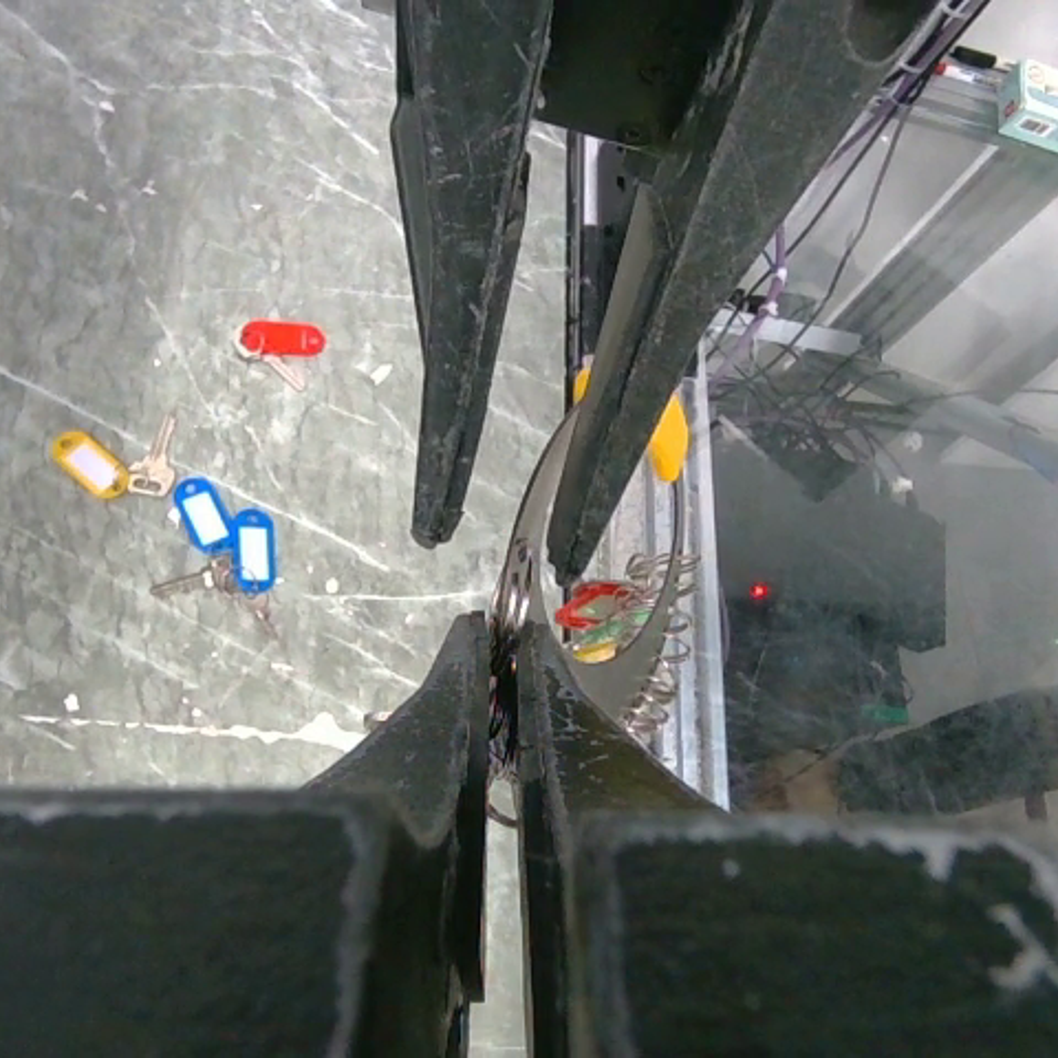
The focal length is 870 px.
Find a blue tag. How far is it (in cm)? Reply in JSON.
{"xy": [199, 505], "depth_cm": 47.8}
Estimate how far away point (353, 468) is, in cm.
51.1
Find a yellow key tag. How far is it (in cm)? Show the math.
Pixel: (82, 457)
Edges: (58, 436), (123, 492)
Size in pixels = √((123 - 58)² + (492 - 436)²) = 86 px
Actual size ≈ 5.0 cm
Distance from the camera = focal length · actual size / size in pixels = 870 · 5.0 / 86 = 50.6 cm
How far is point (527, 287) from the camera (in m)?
0.592
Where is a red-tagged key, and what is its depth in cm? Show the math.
Pixel: (263, 336)
Edges: (241, 338), (325, 338)
Size in pixels = 325 - 241 = 84 px
Actual size ≈ 5.0 cm
Distance from the camera = focal length · actual size / size in pixels = 870 · 5.0 / 84 = 51.8 cm
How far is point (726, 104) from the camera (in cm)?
10.0
